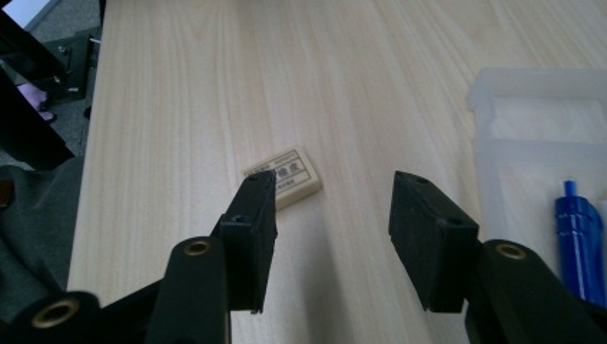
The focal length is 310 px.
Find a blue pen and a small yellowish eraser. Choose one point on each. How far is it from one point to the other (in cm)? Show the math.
Blue pen: at (579, 218), depth ≈ 13.0 cm
Small yellowish eraser: at (298, 182), depth ≈ 14.5 cm
Difference in the image plane ≈ 11.9 cm
Depth difference = 14.5 - 13.0 = 1.5 cm
Straight-line distance = √(difference in the image plane² + depth difference²) = √(11.9² + 1.5²) = 12.0 cm
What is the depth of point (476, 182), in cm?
15.2
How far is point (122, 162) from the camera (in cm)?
17.2
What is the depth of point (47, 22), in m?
1.24
